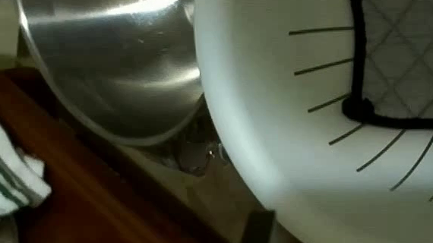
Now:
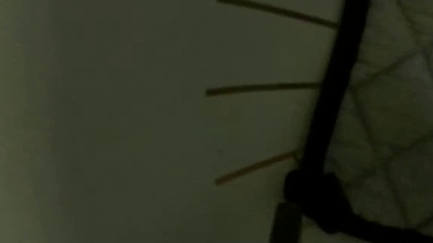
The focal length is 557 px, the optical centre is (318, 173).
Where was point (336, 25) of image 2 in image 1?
[352, 27]
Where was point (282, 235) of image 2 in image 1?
on the gripper
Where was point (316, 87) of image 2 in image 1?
[351, 60]
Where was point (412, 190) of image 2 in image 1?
[411, 98]
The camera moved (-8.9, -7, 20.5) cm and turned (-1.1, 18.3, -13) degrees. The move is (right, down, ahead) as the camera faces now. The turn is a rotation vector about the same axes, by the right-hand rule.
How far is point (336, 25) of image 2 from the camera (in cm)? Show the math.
In image 1: (352, 27)
Lens distortion: small
Corrected for the turn = (352, 27) rotated by (1.1, -18.3, 13) degrees = (207, 3)
Disparity in x = 207 − 336 = -129 px
Pixels from centre = 207 − 318 = -111 px
Depth = (focal length × move right − pixels from centre × move ahead) ÷ disparity = (557 × (-8.9) − (-111) × 20.5) ÷ (-129) = (-4957.3 − (-2275.5)) ÷ (-129) = -2681.8 ÷ (-129) = 20.8 cm
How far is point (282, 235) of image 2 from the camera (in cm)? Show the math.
In image 1: it moves with the camera, so can't triangulate
Estimated depth ≈ 13.9 cm
